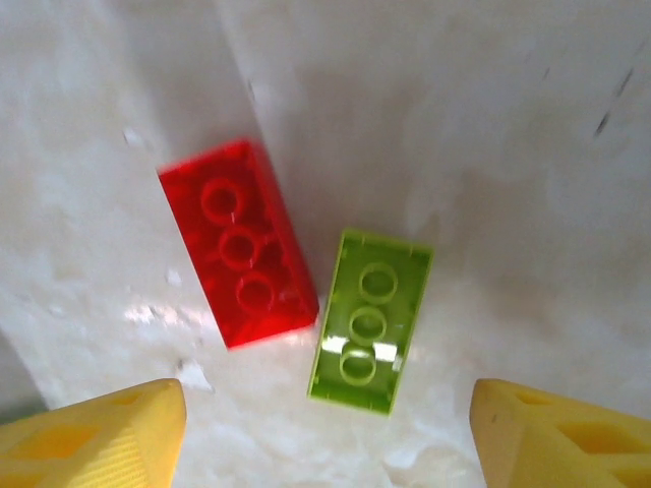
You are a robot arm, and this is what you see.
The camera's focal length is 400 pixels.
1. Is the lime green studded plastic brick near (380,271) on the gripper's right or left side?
With the gripper as reference, the lime green studded plastic brick near (380,271) sits to the right.
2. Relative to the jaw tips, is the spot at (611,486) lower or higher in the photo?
The spot at (611,486) is lower in the photo.
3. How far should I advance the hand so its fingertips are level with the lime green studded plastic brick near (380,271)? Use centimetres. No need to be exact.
Counting only the direction the gripper points, the lime green studded plastic brick near (380,271) is ahead of the jaw tips by 5 centimetres.
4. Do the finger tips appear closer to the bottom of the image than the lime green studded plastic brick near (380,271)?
Yes.
